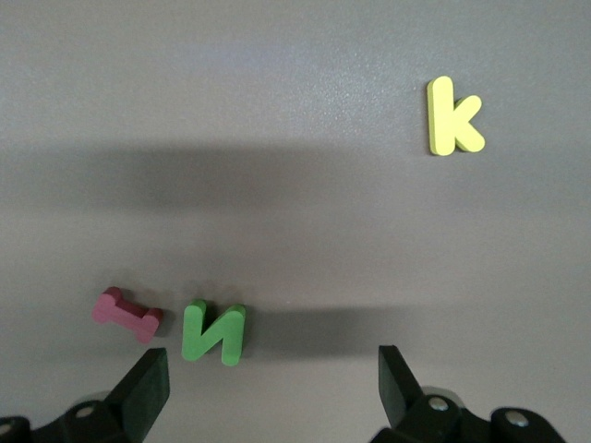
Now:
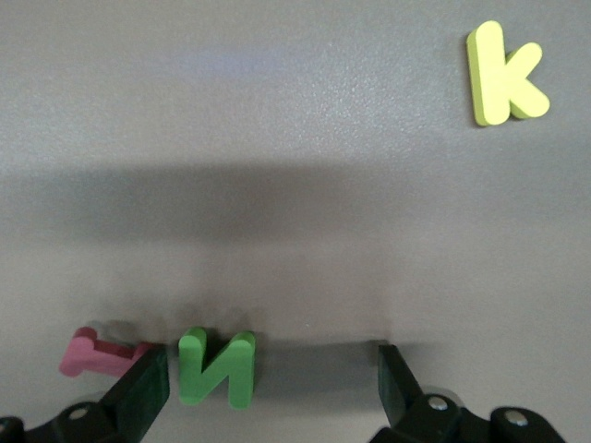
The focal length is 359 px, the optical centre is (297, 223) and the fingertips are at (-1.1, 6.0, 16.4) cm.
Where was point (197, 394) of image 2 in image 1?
[196, 352]
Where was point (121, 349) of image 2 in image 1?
[137, 309]
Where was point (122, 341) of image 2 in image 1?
[138, 299]
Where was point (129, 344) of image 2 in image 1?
[144, 305]
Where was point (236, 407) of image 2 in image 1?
[228, 364]
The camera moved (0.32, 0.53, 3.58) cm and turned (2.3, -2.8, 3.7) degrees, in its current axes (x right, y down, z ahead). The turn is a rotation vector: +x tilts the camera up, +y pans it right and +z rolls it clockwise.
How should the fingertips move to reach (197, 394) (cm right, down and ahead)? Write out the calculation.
Same point in image 1: (196, 352)
Lens distortion: small
With the camera's turn undone = (196, 352) rotated by (-2.3, 2.8, -3.7) degrees = (222, 373)
Shift in x = 222 - 197 = 25 px
Pixels from centre = 222 - 297 = -75 px
Depth = (focal length * move right - pixels from centre * move ahead) / shift = (359 * 0.32 - (-75) * 3.58) / 25 = (114.88 - (-268.5)) / 25 = 383.38 / 25 = 15.3 cm
Right of the camera = (x - centre x) * depth / focal length = (197 - 297) * 15.3 / 359 = -4.3 cm
Down from the camera = (y - centre y) * depth / focal length = (394 - 223) * 15.3 / 359 = 7.3 cm
From the fingertips = (right, down, depth) - fingertips = (-4.3, 7.3, 15.3) - (-1.1, 6.0, 16.4) = (-3.2, 1.3, -1.1) cm
Between the fingers? maybe
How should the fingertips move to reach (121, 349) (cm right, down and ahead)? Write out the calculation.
Same point in image 1: (137, 309)
Lens distortion: small
With the camera's turn undone = (137, 309) rotated by (-2.3, 2.8, -3.7) degrees = (162, 332)
Shift in x = 162 - 121 = 41 px
Pixels from centre = 162 - 297 = -135 px
Depth = (focal length * move right - pixels from centre * move ahead) / shift = (359 * 0.32 - (-135) * 3.58) / 41 = (114.88 - (-483.3)) / 41 = 598.18 / 41 = 14.6 cm
Right of the camera = (x - centre x) * depth / focal length = (121 - 297) * 14.6 / 359 = -7.2 cm
Down from the camera = (y - centre y) * depth / focal length = (349 - 223) * 14.6 / 359 = 5.1 cm
From the fingertips = (right, down, depth) - fingertips = (-7.2, 5.1, 14.6) - (-1.1, 6.0, 16.4) = (-6.1, -0.9, -1.8) cm
Between the fingers? no
